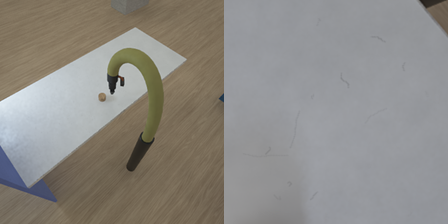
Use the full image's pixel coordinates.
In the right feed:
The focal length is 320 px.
Give me the range from the camera to the point at [239, 201]. In millimeters, please.
Answer:
roughly 166 mm
Give me the range from the camera to the point at [374, 139]. In millimeters, please.
Answer:
roughly 180 mm
Give me the range from the camera to the point at [229, 210]. In millimeters, please.
Answer:
roughly 166 mm
